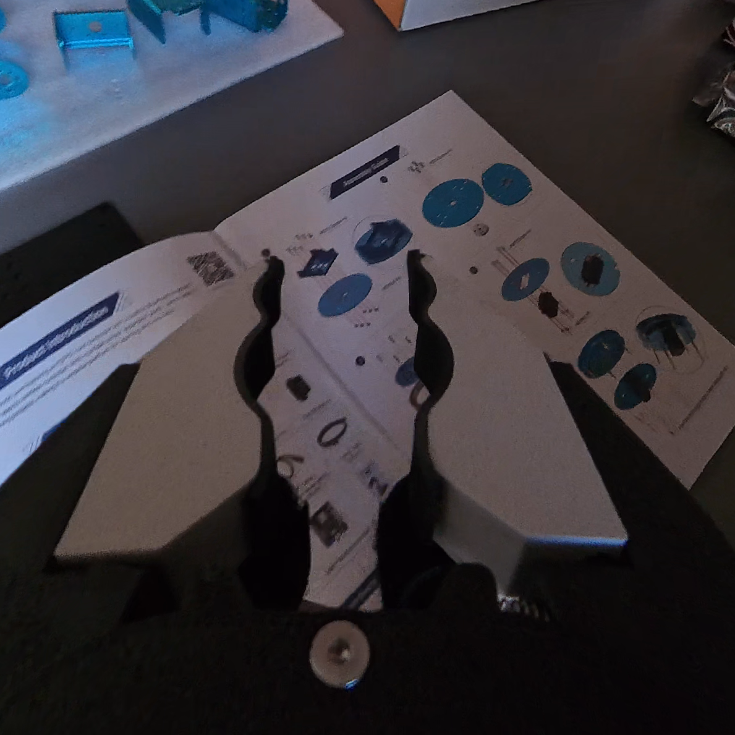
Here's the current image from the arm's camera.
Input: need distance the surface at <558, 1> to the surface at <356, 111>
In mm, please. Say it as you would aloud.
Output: Two hundred thirty-nine millimetres
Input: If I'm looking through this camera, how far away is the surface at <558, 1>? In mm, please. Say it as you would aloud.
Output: Four hundred five millimetres
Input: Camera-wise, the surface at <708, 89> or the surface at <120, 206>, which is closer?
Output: The surface at <120, 206>
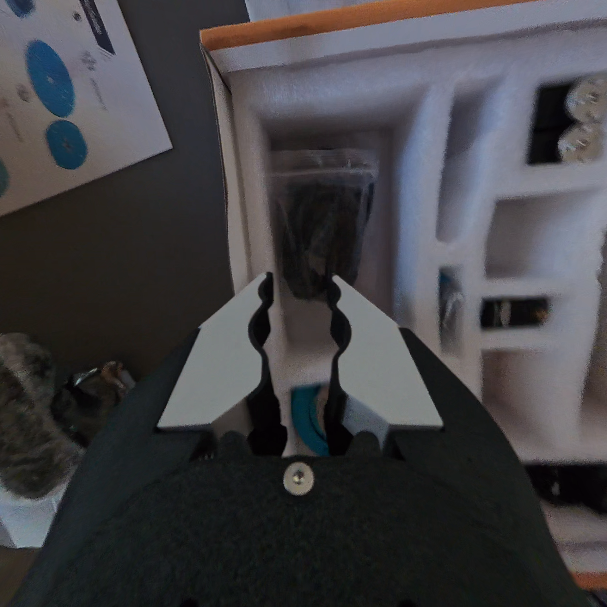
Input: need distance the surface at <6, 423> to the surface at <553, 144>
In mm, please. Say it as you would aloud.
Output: Four hundred thirty millimetres
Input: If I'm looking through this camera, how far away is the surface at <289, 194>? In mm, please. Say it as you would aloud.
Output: One hundred sixty-two millimetres
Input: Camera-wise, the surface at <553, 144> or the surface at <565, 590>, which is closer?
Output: The surface at <565, 590>
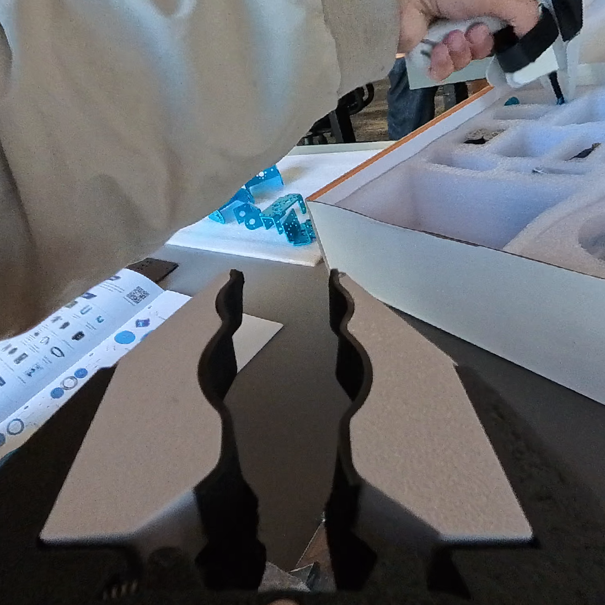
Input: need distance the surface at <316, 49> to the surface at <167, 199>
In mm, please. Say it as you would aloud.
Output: One hundred thirty-nine millimetres
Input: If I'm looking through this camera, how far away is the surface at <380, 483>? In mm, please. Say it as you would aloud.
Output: Sixty-nine millimetres
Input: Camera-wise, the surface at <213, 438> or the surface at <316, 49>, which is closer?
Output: The surface at <213, 438>
